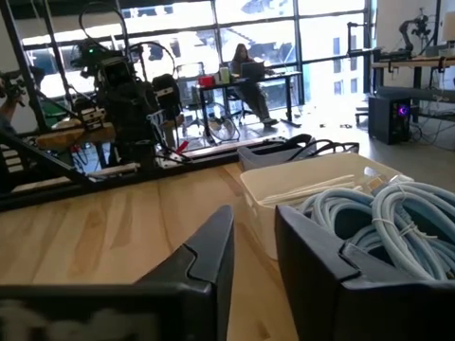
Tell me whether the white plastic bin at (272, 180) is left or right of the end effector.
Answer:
Right.
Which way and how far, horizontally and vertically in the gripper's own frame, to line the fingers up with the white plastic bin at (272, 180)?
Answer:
Right 5 cm, down 13 cm.
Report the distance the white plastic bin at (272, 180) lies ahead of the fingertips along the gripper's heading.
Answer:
Approximately 35 cm.
